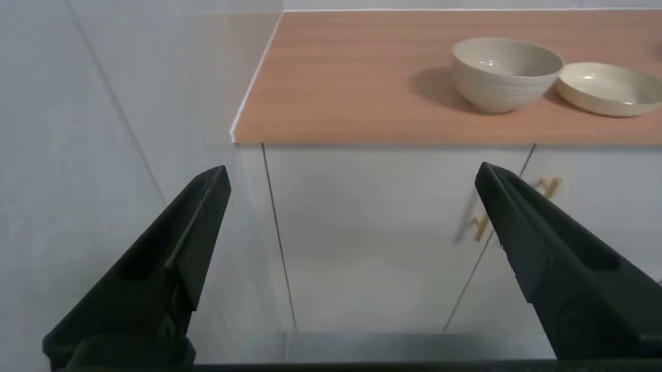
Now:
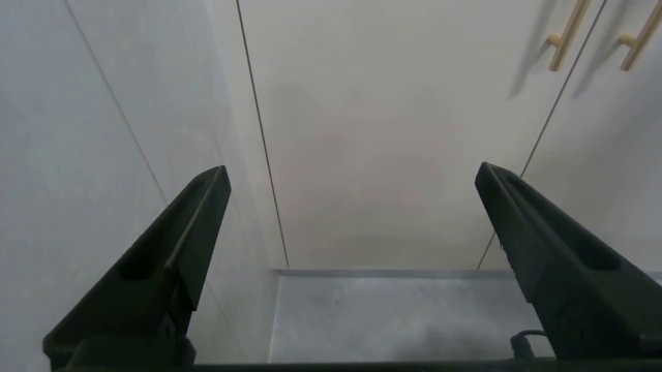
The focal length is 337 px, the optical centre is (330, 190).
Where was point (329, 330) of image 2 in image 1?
out of view
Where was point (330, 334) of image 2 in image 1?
out of view
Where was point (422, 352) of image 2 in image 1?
out of view
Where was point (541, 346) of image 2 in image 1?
out of view
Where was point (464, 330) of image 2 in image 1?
out of view
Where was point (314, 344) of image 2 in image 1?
out of view
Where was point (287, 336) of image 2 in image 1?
out of view
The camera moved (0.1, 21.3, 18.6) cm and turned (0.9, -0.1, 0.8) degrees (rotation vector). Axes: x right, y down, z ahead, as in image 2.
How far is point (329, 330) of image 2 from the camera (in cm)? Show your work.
In image 1: out of view, so can't triangulate
Depth by eye ≈ 68.3 cm
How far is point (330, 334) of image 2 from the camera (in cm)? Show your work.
In image 1: out of view, so can't triangulate
Depth by eye ≈ 67.8 cm
